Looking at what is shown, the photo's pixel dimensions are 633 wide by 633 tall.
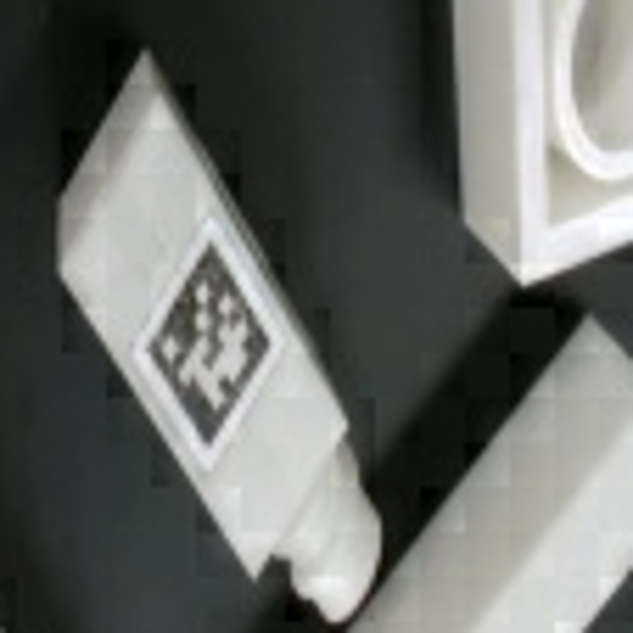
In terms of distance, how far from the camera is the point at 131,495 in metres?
0.225

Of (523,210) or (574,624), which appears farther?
(574,624)

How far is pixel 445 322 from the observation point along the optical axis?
0.790 feet

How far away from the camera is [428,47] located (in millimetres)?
225

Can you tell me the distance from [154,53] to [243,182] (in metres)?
0.029

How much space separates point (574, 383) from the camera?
0.242 m

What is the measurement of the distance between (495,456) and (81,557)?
0.111 metres

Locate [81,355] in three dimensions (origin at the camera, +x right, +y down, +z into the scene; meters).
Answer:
(-0.058, 0.006, 0.214)

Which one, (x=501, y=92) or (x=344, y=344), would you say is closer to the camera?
(x=501, y=92)

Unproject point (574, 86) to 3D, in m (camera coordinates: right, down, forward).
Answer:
(0.062, -0.032, 0.226)

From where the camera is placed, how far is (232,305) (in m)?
0.192

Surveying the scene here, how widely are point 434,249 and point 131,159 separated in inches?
3.51

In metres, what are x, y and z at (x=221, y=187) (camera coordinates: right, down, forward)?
(-0.023, -0.018, 0.216)

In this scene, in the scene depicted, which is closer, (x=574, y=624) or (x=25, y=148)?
(x=25, y=148)

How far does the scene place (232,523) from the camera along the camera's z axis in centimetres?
20.1

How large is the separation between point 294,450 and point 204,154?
0.153ft

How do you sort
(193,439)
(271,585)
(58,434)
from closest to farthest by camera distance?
(193,439)
(58,434)
(271,585)

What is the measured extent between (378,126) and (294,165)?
0.072 ft

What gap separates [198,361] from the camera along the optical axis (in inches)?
7.56

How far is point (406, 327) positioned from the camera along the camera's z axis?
23.8cm

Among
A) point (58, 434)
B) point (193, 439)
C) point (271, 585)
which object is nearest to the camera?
point (193, 439)

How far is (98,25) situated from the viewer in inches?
7.90

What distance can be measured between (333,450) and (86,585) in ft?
0.232
